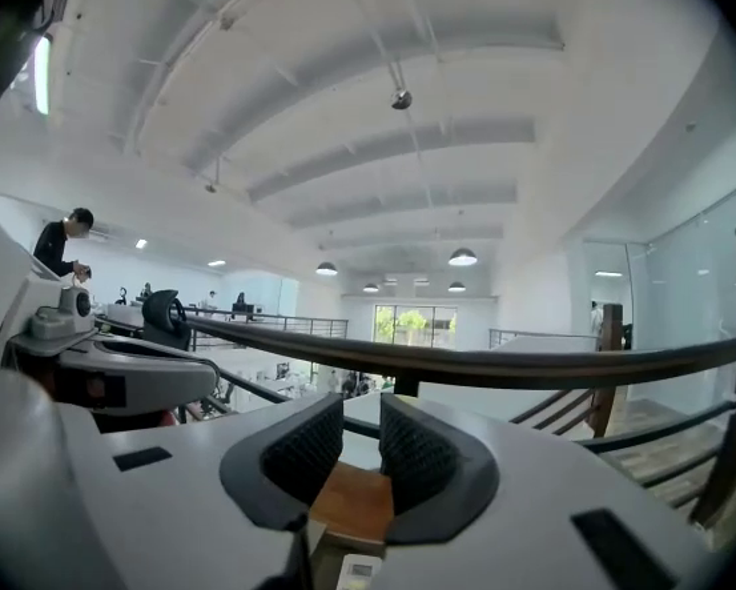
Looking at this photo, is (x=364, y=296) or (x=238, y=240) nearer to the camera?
(x=238, y=240)

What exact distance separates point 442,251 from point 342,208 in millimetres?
2821

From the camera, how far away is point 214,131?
6.570 feet

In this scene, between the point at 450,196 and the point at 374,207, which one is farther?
the point at 374,207

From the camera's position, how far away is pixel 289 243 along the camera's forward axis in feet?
17.030

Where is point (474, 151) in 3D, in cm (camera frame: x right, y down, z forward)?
(160.1, -214.9, 247.0)

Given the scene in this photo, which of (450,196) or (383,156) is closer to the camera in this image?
(383,156)

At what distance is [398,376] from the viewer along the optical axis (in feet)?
1.478

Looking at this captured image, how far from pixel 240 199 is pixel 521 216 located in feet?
18.095

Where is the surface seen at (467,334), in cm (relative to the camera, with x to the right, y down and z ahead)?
(276.2, 109.9, 523.6)

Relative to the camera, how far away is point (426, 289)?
5.716 metres

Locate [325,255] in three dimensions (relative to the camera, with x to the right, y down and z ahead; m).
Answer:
(-1.287, -1.213, 5.986)

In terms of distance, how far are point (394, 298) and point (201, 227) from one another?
5.135m

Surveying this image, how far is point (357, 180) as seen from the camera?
11.396 feet

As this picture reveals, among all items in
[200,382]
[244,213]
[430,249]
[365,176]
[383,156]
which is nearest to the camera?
[200,382]

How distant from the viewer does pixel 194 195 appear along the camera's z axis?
10.179 ft

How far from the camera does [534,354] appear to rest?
35.0 centimetres

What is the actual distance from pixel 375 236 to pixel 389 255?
2.447 ft

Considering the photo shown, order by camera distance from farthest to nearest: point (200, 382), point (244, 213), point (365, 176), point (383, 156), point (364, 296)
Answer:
point (364, 296) → point (244, 213) → point (365, 176) → point (383, 156) → point (200, 382)

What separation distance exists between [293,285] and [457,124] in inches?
197.87

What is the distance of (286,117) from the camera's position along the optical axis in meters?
1.913

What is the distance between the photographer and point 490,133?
2141 mm

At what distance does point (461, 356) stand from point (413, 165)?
3.499 metres
